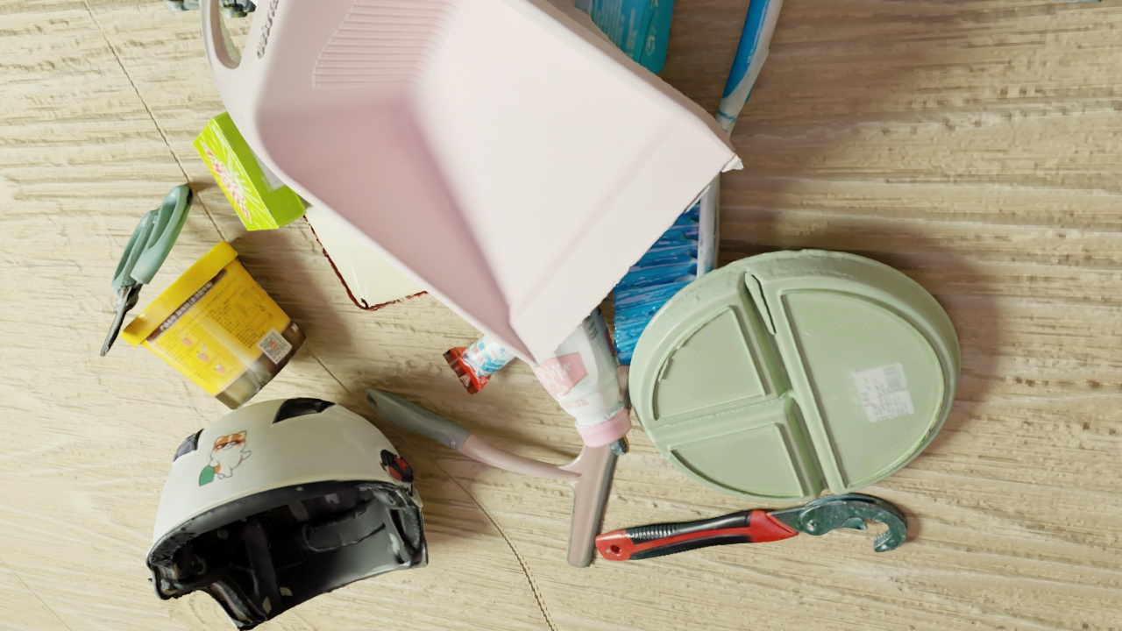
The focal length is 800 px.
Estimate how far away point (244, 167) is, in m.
0.607
